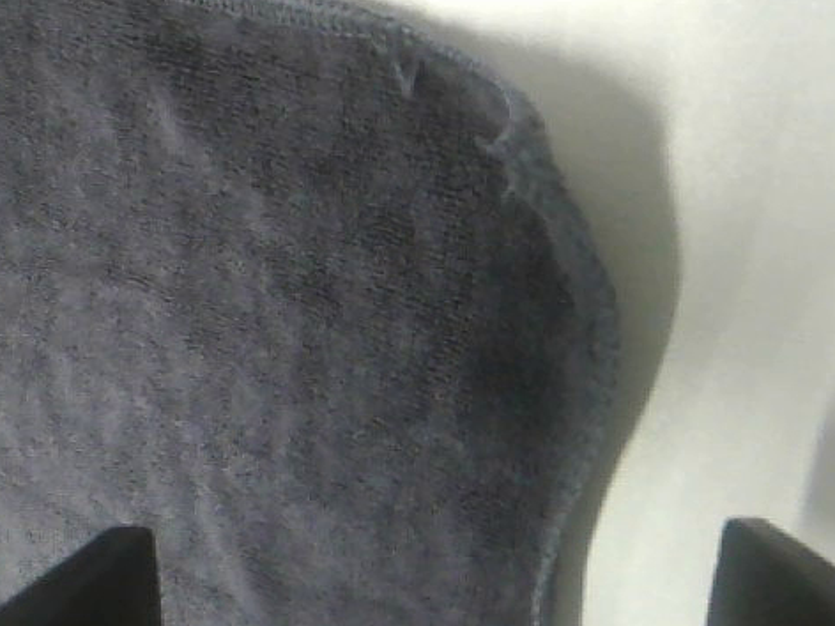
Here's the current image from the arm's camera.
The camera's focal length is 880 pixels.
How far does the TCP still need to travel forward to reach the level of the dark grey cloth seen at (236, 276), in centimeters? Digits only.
7.9

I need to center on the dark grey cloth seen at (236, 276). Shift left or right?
left

